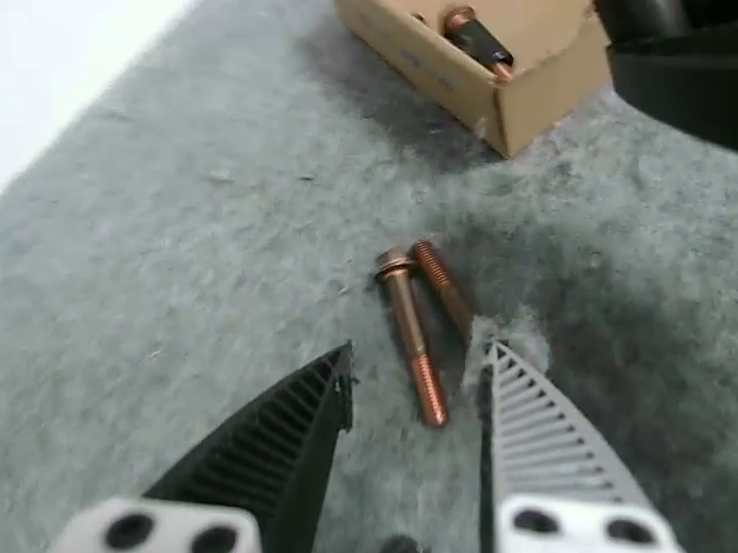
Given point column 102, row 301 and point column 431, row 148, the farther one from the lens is point column 102, row 301.
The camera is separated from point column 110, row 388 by 27.3 centimetres.
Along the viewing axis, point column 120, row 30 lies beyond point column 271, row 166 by 8.6 centimetres.
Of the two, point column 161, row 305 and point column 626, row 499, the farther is point column 161, row 305.
